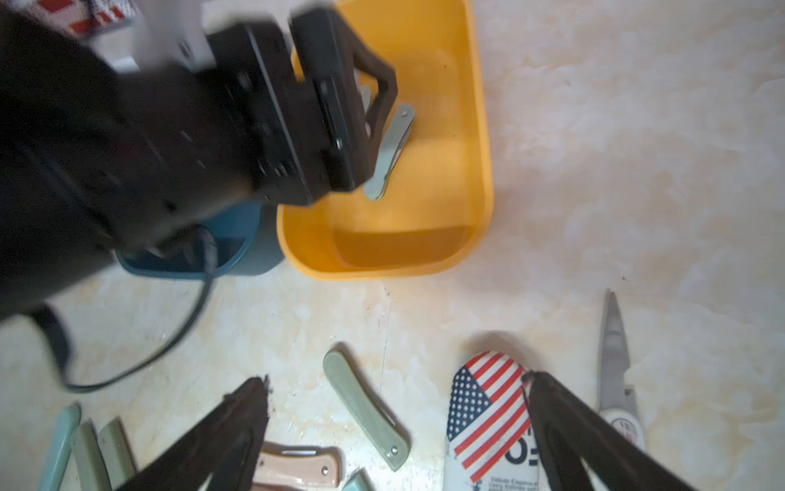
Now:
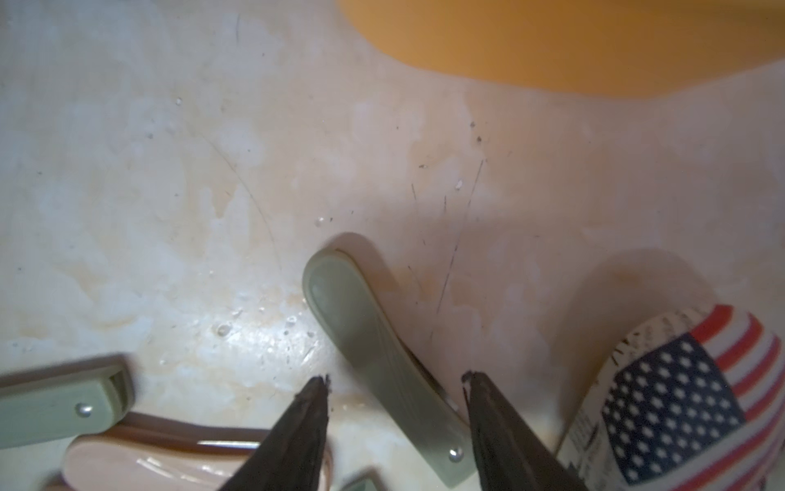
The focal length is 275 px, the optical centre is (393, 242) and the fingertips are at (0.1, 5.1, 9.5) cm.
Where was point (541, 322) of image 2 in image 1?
[430, 374]
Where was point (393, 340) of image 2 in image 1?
[359, 389]
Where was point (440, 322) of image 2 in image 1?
[383, 379]
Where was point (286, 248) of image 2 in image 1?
[318, 351]
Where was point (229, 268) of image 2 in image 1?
[297, 363]
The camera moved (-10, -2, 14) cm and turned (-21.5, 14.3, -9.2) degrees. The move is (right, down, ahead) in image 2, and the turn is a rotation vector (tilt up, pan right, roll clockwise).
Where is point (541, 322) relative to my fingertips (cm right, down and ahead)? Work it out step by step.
In image 1: (430, 374)
Lens distortion: small
Without the rotation = (430, 374) rotated by (21.5, -14.3, 9.2) degrees = (348, 261)
Disparity in x = 348 - 541 = -193 px
Pixels from centre = 348 - 393 = -45 px
Depth = (focal length * move right - pixels from centre * move ahead) / disparity = (275 * (-10) - (-45) * 14) / (-193) = (-2750 - (-630)) / (-193) = -2120 / (-193) = 11.0 cm
Right of the camera ≈ 5.9 cm
Down from the camera ≈ 3.0 cm
From the fingertips = (right, down, depth) - fingertips = (5.9, 3.0, 11.0) - (0.1, 5.1, 9.5) = (5.8, -2.1, 1.5) cm
If I closed now, would that point be between the fingertips? no
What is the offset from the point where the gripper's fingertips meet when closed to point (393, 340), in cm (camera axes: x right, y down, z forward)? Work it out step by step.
In image 1: (359, 389)
Lens distortion: small
Without the rotation = (359, 389) rotated by (21.5, -14.3, 9.2) degrees = (279, 267)
Disparity in x = 279 - 393 = -114 px
Pixels from centre = 279 - 393 = -114 px
Depth = (focal length * move right - pixels from centre * move ahead) / disparity = (275 * (-10) - (-114) * 14) / (-114) = (-2750 - (-1596)) / (-114) = -1154 / (-114) = 10.1 cm
Right of the camera ≈ 0.0 cm
Down from the camera ≈ 3.3 cm
From the fingertips = (right, down, depth) - fingertips = (0.0, 3.3, 10.1) - (0.1, 5.1, 9.5) = (-0.1, -1.8, 0.6) cm
If I closed now, would that point be between the fingertips? maybe
